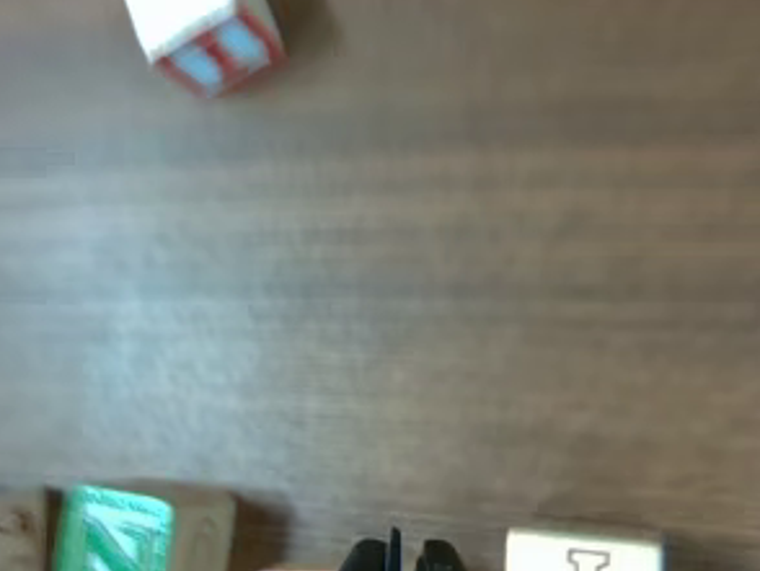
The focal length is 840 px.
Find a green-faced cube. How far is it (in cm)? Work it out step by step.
Location: (140, 561)
Opposite edges: (58, 540), (226, 568)
Span in the image = √((226 - 58)² + (568 - 540)²) = 170 px
Physical span ≈ 4.1 cm
Depth = focal length × physical span / span in the image = 840 × 4.1 / 170 = 20.3 cm
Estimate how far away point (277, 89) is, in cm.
24.2
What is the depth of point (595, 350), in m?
0.20
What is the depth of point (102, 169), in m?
0.26
